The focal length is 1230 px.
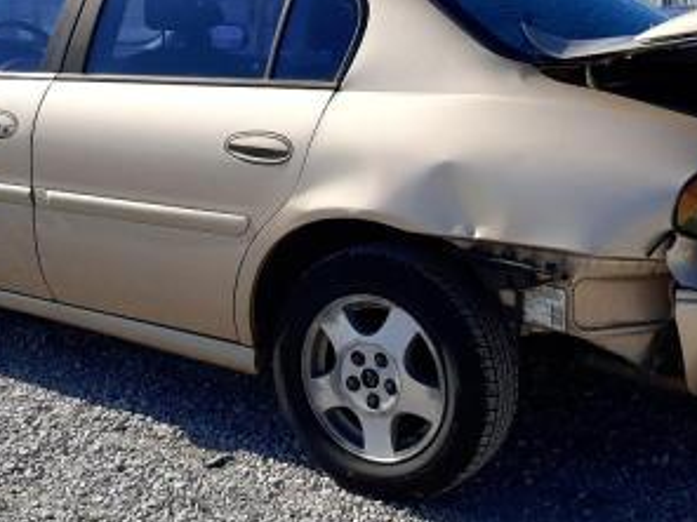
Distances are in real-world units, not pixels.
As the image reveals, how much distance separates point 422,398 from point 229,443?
2.70 feet

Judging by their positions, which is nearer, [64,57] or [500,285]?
[500,285]

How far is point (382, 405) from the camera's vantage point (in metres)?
3.34

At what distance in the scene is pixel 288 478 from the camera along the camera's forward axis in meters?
3.59

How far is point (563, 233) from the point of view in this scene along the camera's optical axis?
295cm

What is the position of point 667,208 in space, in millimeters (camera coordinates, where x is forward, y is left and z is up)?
(2853, -741, 124)

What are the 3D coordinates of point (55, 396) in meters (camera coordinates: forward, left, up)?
(4.17, 0.99, -0.46)

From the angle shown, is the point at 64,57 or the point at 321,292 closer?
the point at 321,292

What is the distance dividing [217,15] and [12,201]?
95cm

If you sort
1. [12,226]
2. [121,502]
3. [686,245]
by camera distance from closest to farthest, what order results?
[686,245], [121,502], [12,226]

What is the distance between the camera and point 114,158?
3.74m

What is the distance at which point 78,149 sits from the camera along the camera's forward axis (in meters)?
3.83

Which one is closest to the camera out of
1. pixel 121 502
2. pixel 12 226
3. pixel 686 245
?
pixel 686 245

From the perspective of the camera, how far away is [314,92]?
341 centimetres

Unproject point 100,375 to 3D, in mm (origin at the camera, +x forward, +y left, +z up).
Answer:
(4366, 879, -403)

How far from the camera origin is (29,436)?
3849 mm

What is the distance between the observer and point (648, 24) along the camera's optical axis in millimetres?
4036

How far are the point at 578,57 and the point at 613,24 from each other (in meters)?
0.83

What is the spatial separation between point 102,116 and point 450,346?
1.39 m

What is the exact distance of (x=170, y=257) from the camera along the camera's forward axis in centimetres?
368

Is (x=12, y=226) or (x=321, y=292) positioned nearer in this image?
(x=321, y=292)

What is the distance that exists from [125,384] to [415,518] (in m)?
1.36

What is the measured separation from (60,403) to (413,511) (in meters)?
1.36
